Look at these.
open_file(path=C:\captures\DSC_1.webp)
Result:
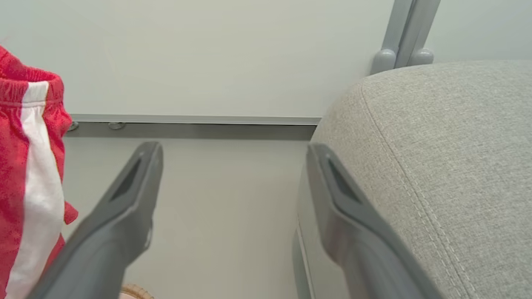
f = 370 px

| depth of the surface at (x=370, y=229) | 8.0 centimetres |
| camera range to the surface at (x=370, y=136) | 35.5 centimetres |
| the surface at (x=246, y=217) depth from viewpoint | 66.0 centimetres |
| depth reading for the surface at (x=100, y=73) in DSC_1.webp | 66.7 centimetres |
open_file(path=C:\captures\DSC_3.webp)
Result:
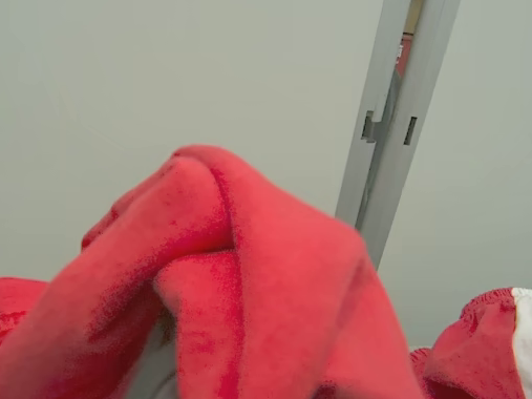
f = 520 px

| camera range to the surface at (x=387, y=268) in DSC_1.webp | 7.2 centimetres |
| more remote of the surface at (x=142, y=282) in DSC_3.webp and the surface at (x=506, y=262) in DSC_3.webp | the surface at (x=506, y=262) in DSC_3.webp |
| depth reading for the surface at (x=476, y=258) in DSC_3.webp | 73.8 centimetres |
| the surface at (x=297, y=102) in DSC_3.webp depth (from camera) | 61.5 centimetres |
